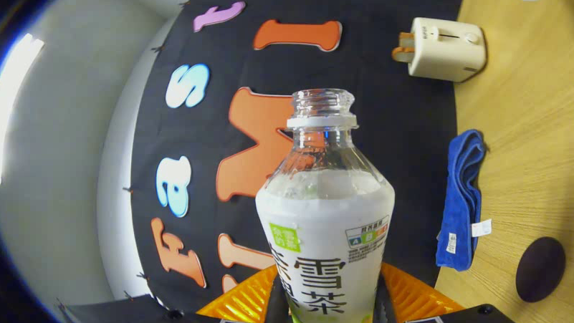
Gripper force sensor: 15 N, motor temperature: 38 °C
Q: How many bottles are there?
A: There is one bottle.
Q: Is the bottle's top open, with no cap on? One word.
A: Yes
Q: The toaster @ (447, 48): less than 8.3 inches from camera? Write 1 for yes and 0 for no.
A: 0
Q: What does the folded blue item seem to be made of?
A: It seems to be made of soft fabric.
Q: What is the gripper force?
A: It is 15 N.
